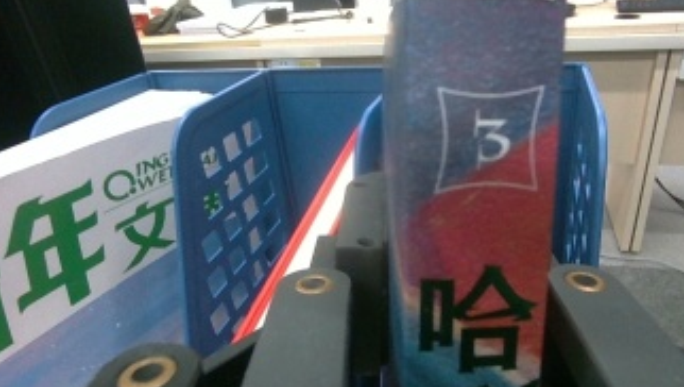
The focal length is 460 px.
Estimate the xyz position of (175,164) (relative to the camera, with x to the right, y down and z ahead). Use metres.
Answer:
(-0.070, -0.012, 0.201)

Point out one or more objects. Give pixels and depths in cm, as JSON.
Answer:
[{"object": "blue-and-red book", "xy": [474, 186], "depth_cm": 5.8}]

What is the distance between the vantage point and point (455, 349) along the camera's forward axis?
63 mm

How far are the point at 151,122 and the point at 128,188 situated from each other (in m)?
0.03

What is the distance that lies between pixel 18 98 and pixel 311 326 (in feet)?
5.12

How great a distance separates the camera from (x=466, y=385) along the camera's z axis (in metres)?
0.07

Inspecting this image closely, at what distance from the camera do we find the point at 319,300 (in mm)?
68

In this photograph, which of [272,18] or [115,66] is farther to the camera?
[272,18]

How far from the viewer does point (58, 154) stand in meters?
0.21

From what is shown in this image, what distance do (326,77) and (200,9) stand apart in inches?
72.19

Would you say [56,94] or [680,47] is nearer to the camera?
[680,47]

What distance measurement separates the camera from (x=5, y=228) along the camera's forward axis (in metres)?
0.20

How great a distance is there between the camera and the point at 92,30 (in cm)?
123.9

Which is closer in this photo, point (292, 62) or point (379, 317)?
point (379, 317)

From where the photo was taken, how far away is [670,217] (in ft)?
5.21

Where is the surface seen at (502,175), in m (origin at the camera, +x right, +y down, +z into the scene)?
(0.020, -0.002, 0.057)

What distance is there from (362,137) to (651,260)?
161.3 cm

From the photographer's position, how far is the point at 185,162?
8.11 inches
